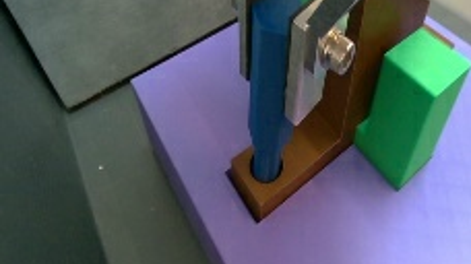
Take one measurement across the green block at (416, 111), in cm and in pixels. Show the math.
Physical size ≈ 4.1 cm
Endpoints: (377, 95), (446, 124)
Size in the image = sqrt((446 - 377)^2 + (124 - 95)^2) = 75 px
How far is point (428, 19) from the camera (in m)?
0.28
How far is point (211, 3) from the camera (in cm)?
35.3
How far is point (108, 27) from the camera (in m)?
0.31
